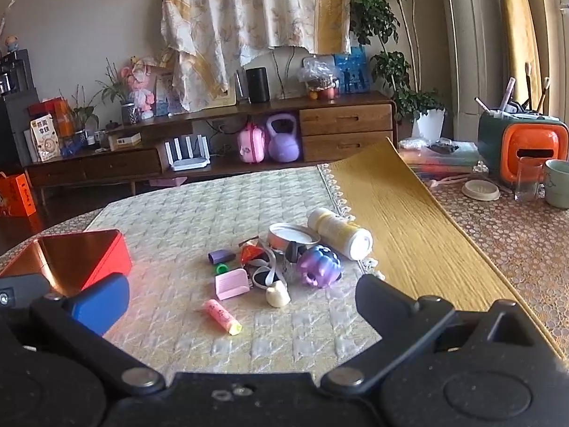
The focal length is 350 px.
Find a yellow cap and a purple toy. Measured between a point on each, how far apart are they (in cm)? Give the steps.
Yellow cap: at (235, 328), depth ≈ 36.7 cm
Purple toy: at (319, 266), depth ≈ 39.8 cm
Difference across the image ≈ 11.8 cm
Depth difference = 39.8 - 36.7 = 3.1 cm
Straight-line distance = √(difference across the image² + depth difference²) = √(11.8² + 3.1²) = 12.2 cm
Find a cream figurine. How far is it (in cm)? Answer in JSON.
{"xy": [278, 294], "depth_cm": 38.9}
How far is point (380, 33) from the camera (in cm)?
169.5
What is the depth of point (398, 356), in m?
0.061
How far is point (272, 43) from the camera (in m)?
1.825
